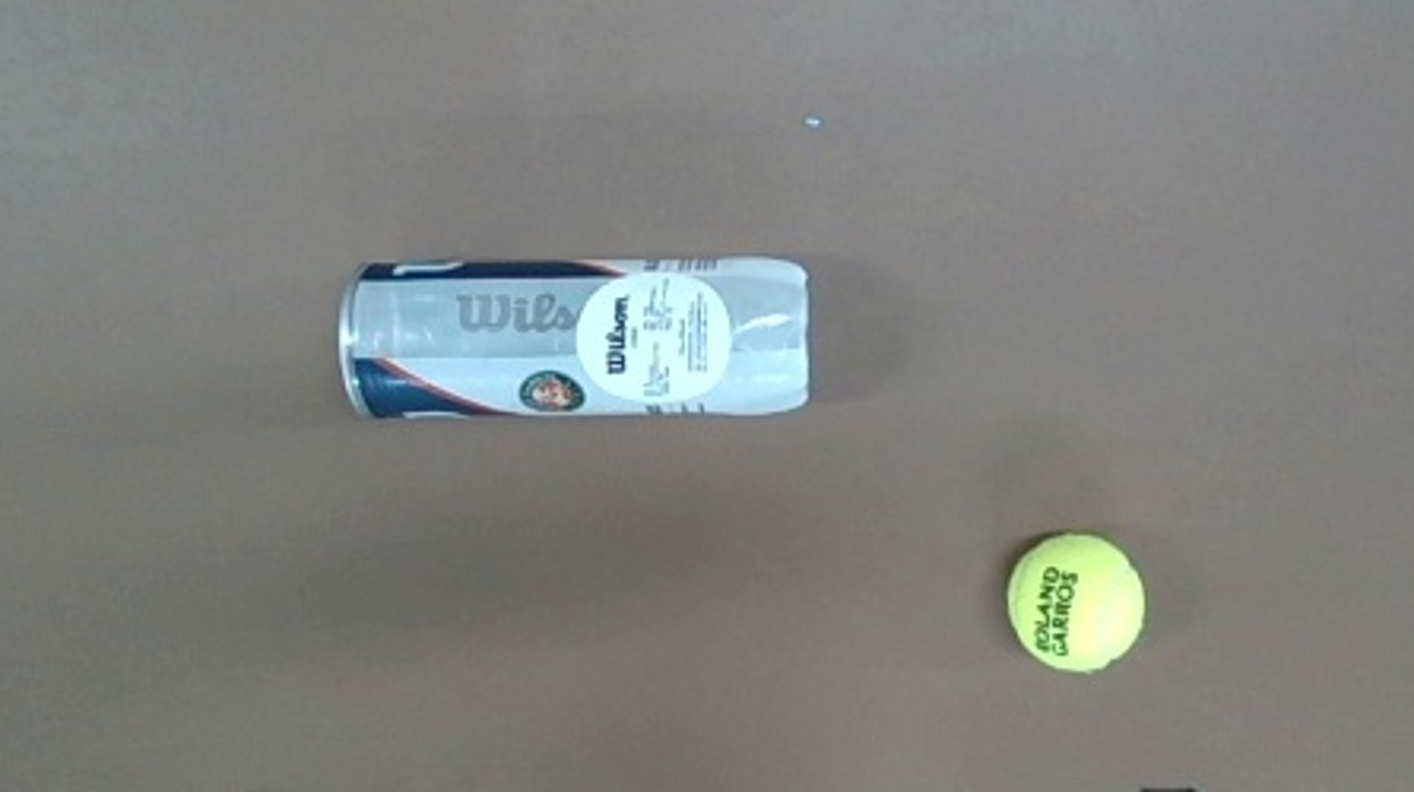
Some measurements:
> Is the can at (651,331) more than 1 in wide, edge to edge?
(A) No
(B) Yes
(B) Yes
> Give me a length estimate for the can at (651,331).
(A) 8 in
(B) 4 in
(A) 8 in
